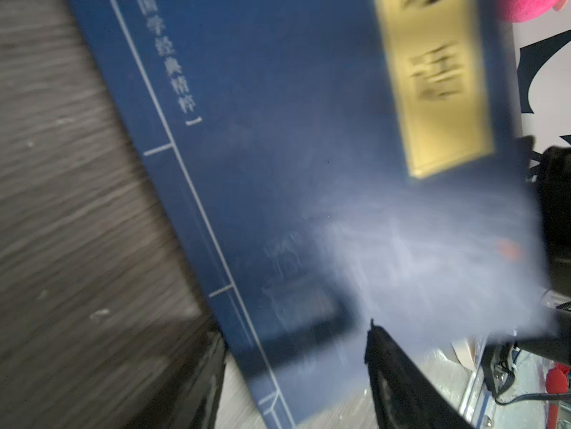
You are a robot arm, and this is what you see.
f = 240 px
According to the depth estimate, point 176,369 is 9.3 cm from the camera.
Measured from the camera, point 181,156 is 7.9 cm away.
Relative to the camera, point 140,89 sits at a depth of 7.2 cm.
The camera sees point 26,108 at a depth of 6.6 cm.
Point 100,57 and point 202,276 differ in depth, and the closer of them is point 100,57.
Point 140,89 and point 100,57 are 1.3 cm apart.
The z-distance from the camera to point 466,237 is 10.3 cm.
